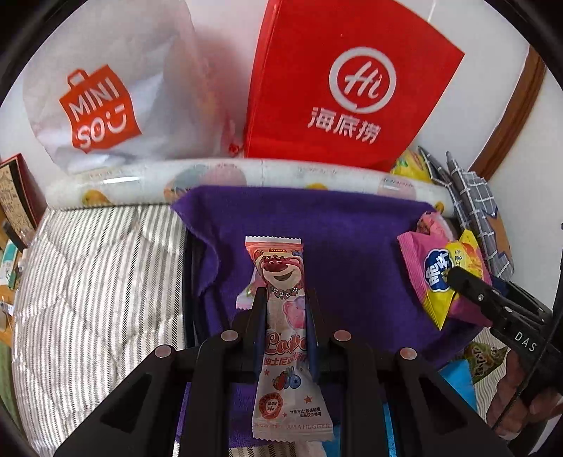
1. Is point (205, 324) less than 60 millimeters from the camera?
No.
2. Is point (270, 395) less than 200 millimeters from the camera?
Yes.
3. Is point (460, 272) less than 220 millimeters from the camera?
Yes.
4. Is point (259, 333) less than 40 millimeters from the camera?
No.
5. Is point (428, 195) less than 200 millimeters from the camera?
No.
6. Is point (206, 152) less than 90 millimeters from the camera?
No.
